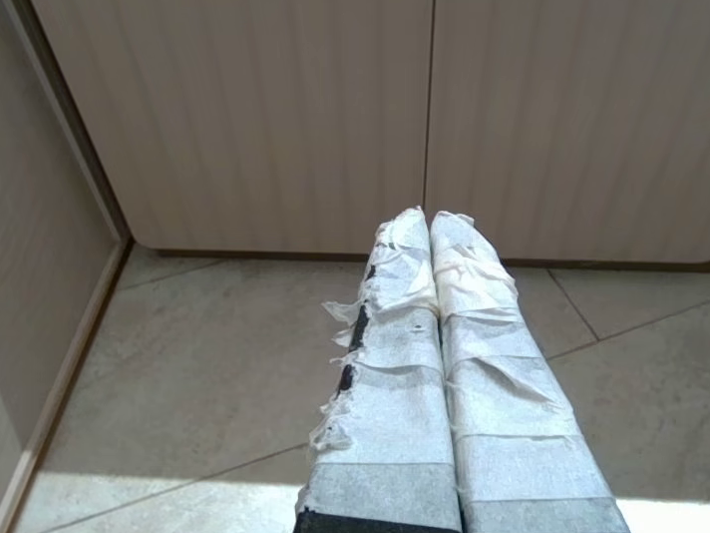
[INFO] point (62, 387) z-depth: 33.9 inches
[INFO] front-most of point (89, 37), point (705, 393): Point (89, 37)
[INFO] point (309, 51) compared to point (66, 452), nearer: Point (309, 51)
